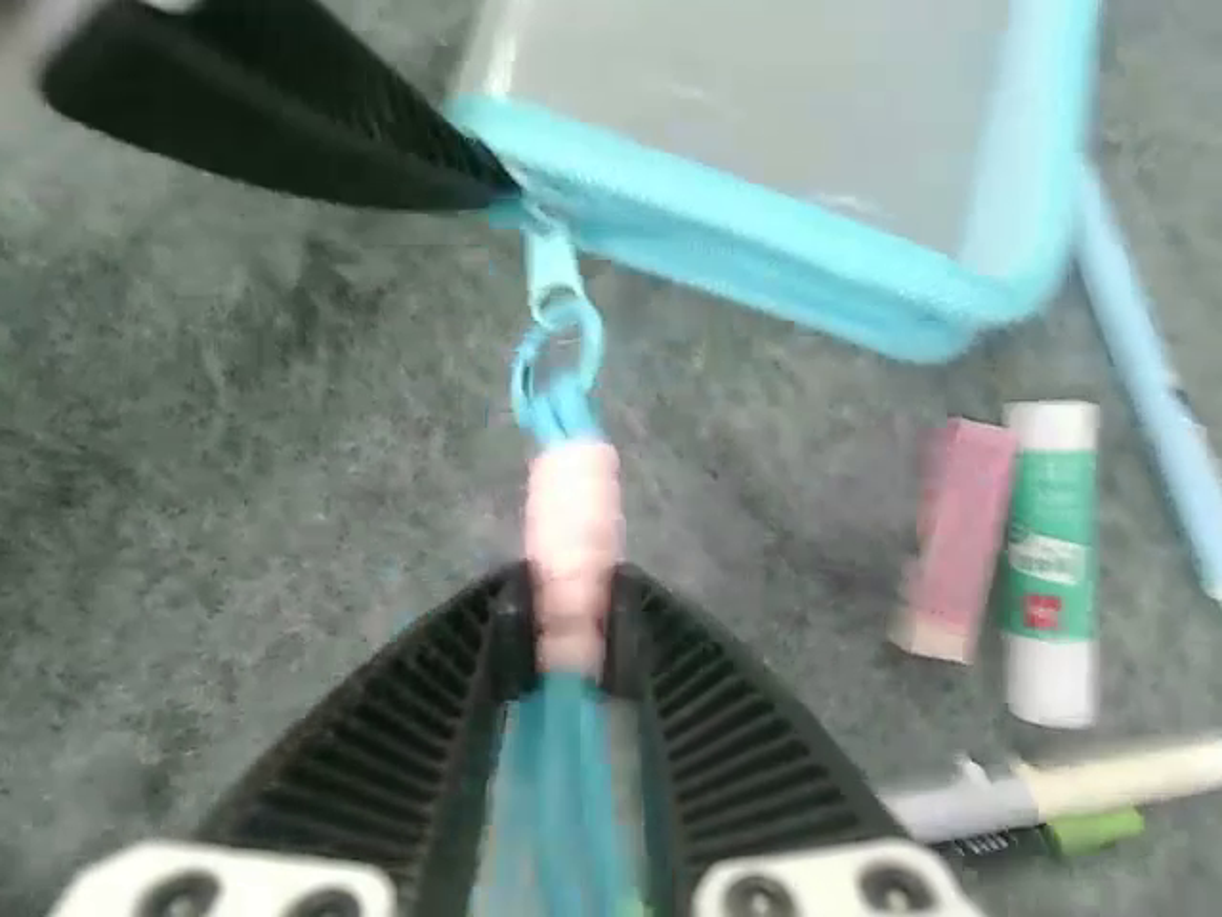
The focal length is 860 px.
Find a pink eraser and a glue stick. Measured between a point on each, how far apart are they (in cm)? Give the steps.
Pink eraser: at (951, 539), depth ≈ 21.0 cm
Glue stick: at (1045, 566), depth ≈ 21.3 cm
Offset in the image plane ≈ 2.5 cm
Depth offset = 21.3 − 21.0 = 0.3 cm
Distance = √(offset in the image plane² + depth offset²) = √(2.5² + 0.3²) = 2.5 cm
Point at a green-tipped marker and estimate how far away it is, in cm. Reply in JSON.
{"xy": [1095, 833], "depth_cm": 22.4}
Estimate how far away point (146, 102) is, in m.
0.106
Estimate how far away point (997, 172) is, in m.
0.219
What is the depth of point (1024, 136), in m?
0.213
